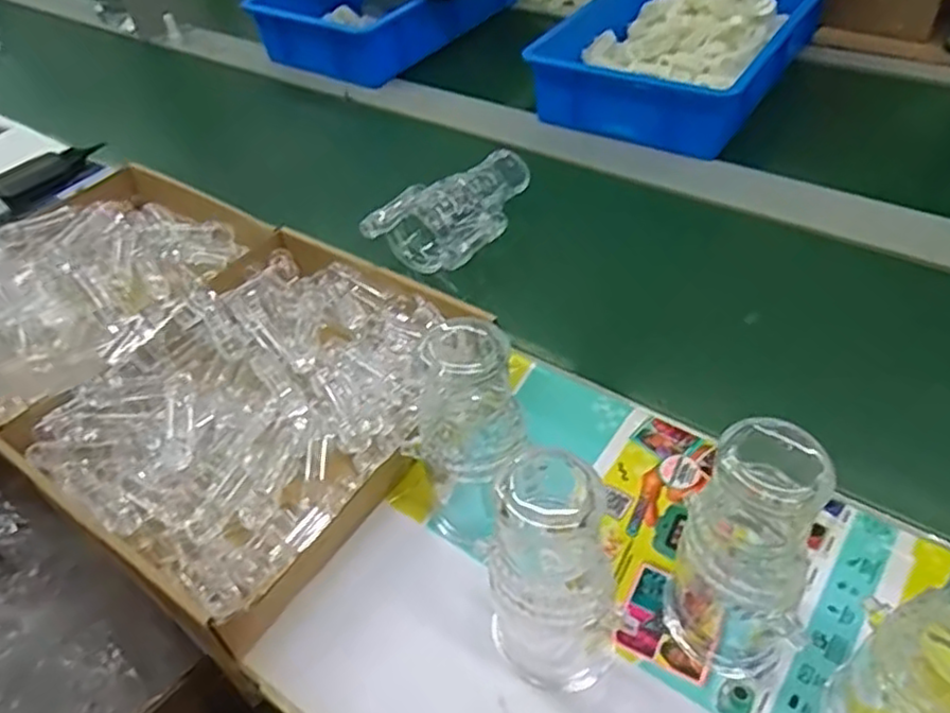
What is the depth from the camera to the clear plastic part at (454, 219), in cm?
76.3
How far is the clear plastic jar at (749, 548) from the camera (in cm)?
39.7
